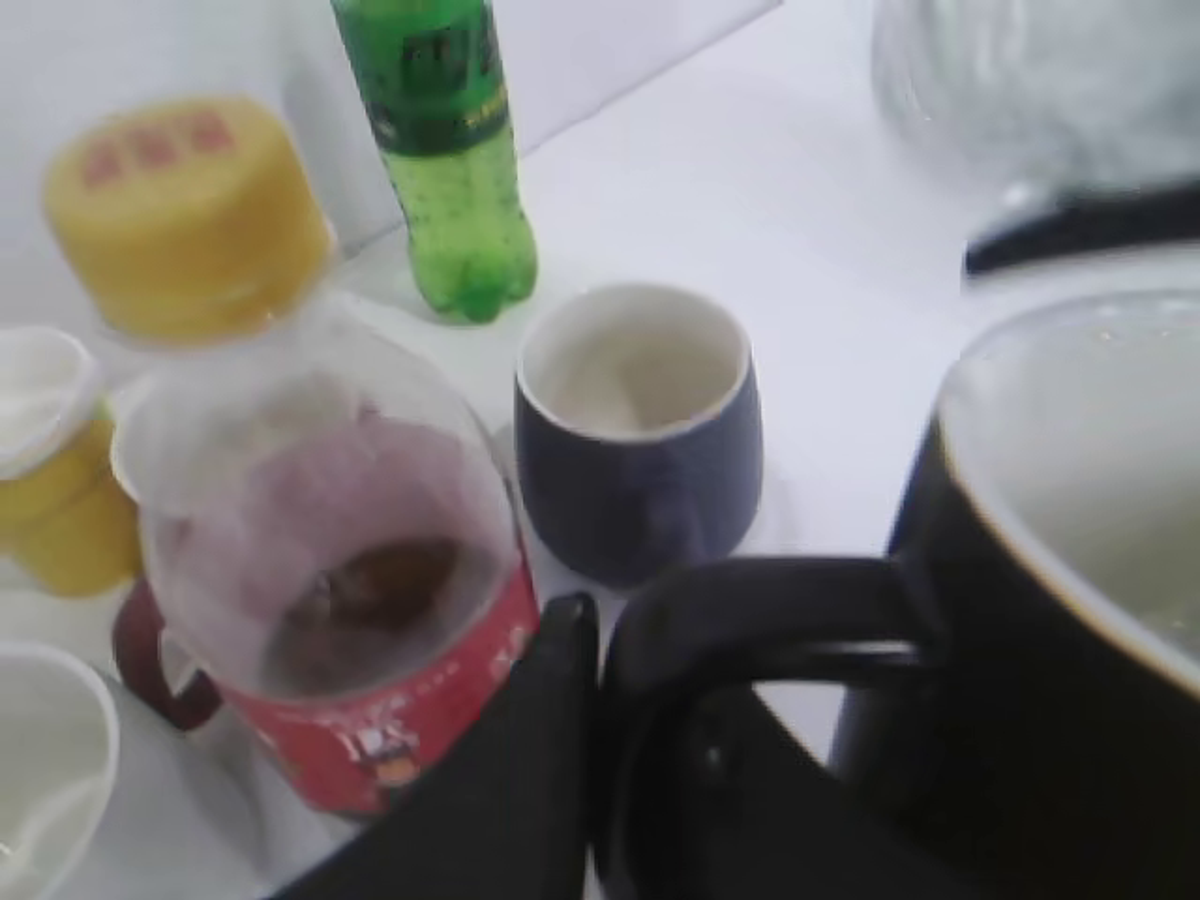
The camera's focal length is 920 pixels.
Query: Distance of the green soda bottle at (x=426, y=66) from the lens?
[A] 623 millimetres
[B] 348 millimetres
Result: B
Query: Let's figure out how wide the yellow cap at (x=180, y=207) is.
[A] 3 millimetres
[B] 7 millimetres
[C] 30 millimetres
[D] 14 millimetres
Result: C
Query: Compute the norm of the vector from the black cup at (x=1015, y=655) to the yellow cap at (x=180, y=207).
[A] 175 millimetres
[B] 309 millimetres
[C] 99 millimetres
Result: C
